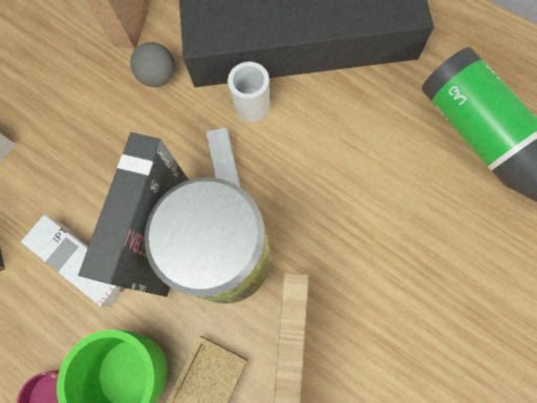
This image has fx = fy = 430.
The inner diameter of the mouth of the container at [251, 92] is 27 millimetres.
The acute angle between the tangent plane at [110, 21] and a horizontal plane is 90 deg.
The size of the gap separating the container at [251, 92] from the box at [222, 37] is 9 millimetres.
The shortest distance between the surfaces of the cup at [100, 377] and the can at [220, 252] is 46 millimetres.
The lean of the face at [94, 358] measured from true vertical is 7 deg.
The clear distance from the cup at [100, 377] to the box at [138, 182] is 30 millimetres.
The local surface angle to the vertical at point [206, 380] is 90 deg.
